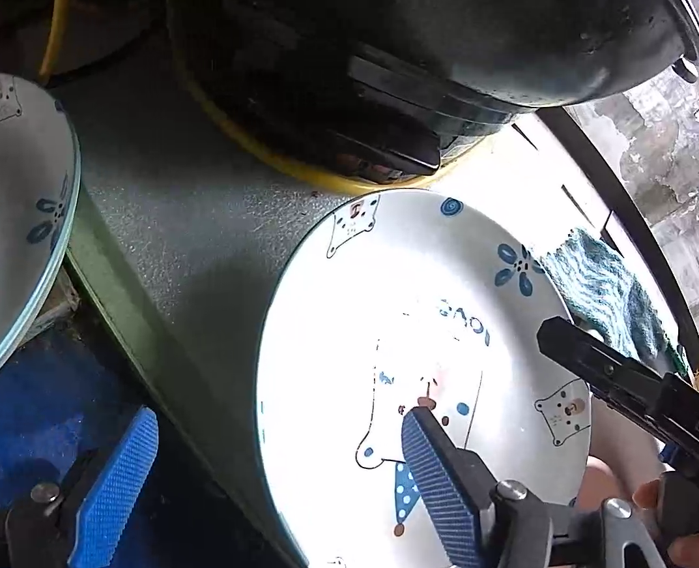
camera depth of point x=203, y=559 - 0.128 m.
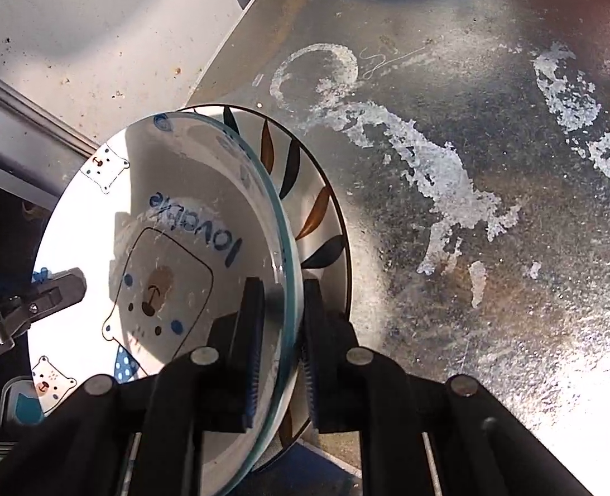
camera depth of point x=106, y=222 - 0.177 m.
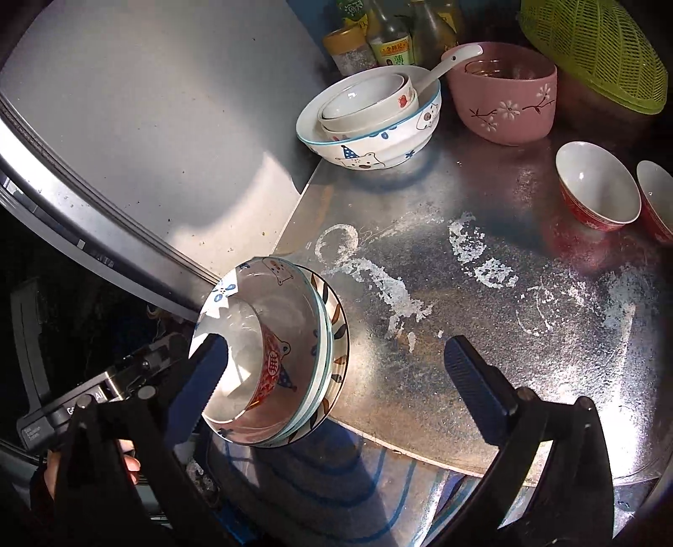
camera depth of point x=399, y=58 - 0.284 m.
